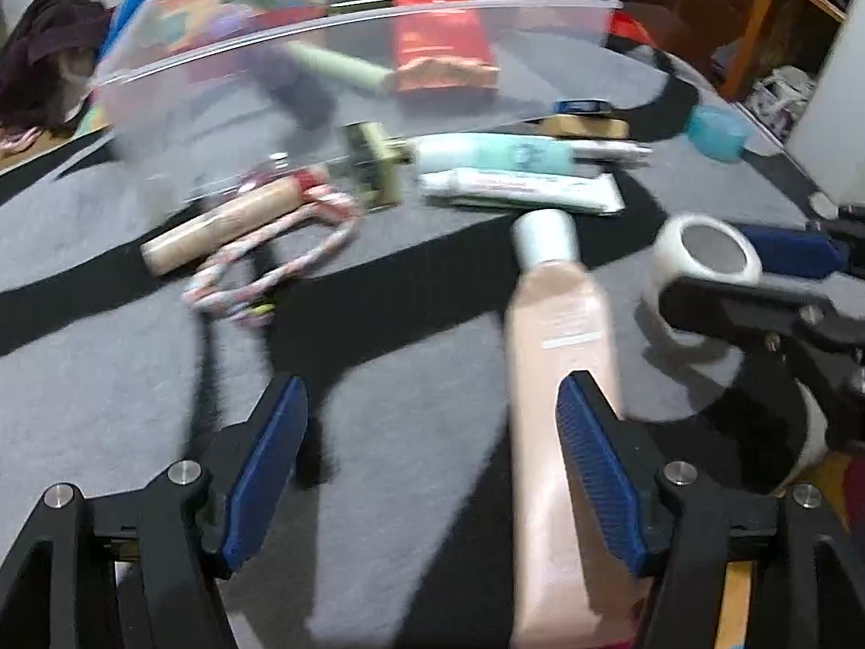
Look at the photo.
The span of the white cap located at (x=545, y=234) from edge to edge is 0.02 m.
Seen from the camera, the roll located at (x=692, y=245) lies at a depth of 0.14 m.
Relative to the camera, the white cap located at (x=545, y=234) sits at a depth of 0.16 m.
